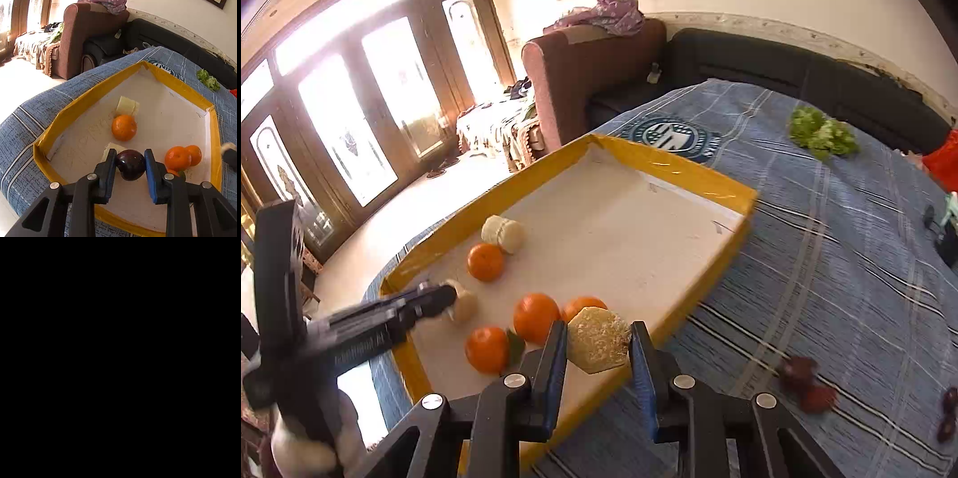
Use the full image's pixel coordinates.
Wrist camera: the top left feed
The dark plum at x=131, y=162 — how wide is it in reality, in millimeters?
25 mm
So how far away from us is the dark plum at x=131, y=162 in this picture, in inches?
Estimated at 4.0 in.
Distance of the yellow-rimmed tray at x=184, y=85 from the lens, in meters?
Somewhere near 0.296 m.
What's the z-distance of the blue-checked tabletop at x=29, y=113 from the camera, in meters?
Around 0.140 m.
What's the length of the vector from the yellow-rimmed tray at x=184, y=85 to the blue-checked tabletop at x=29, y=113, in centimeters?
Straight line: 33.7 cm.
